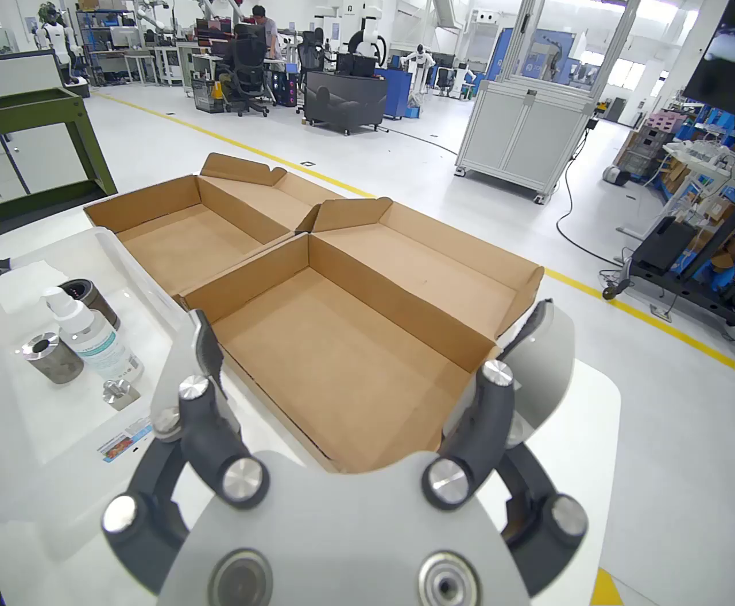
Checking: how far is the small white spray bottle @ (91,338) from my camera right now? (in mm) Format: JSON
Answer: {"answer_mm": 248}
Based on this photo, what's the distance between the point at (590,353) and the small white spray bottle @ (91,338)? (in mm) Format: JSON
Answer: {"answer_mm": 1463}
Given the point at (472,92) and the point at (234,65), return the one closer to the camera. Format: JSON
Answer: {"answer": "point at (234,65)"}
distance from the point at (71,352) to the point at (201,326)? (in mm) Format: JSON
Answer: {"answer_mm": 346}
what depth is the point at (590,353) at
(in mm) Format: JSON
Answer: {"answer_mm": 1071}
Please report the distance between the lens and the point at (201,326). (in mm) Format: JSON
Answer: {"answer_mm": 101}
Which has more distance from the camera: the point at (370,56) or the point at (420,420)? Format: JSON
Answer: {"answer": "point at (370,56)"}
